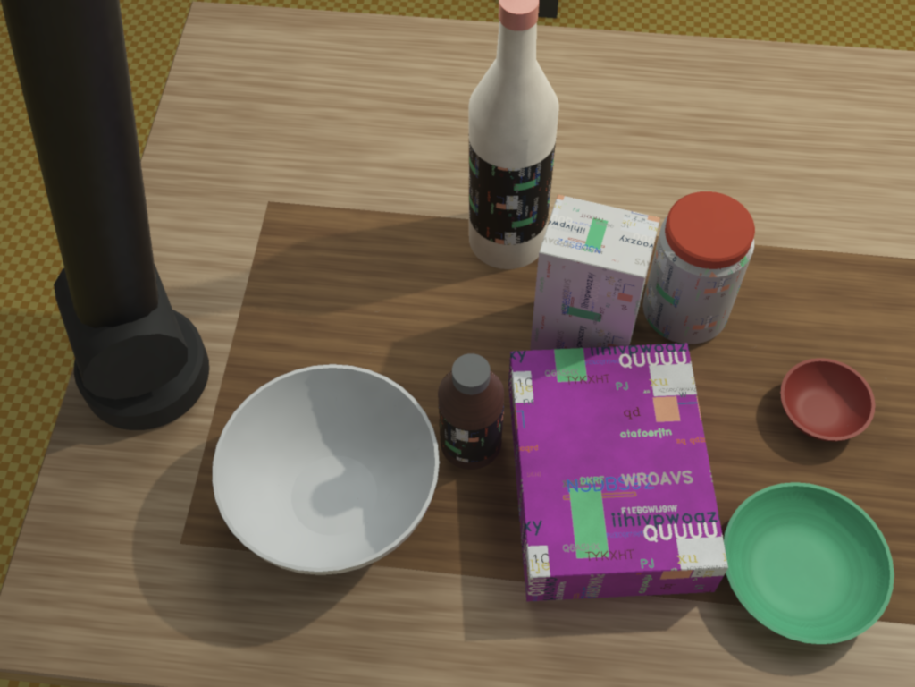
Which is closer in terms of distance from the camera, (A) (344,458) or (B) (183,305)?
(A) (344,458)

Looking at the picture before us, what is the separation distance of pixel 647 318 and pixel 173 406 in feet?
1.43

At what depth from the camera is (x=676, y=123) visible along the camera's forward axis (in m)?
1.18

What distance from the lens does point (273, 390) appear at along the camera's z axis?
94.9cm

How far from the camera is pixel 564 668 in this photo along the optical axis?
0.89 metres

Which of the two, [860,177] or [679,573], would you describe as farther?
[860,177]

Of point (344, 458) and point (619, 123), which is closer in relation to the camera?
point (344, 458)

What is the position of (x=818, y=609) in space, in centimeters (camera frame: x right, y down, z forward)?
(29.2, 21.5, 90.6)

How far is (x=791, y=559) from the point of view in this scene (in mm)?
928

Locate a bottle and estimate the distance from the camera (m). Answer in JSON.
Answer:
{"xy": [471, 413], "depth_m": 0.896}

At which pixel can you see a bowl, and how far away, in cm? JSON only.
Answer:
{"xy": [827, 399], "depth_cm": 100.4}

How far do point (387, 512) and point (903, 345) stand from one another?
0.50 metres

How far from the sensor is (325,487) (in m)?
0.96

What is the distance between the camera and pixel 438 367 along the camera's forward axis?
1.03 m

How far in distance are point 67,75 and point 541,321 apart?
460 millimetres

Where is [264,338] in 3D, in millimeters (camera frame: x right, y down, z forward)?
(-181, -5, 1047)

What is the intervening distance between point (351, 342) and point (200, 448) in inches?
6.62

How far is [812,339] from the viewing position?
1041 millimetres

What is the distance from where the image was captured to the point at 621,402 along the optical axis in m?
0.94
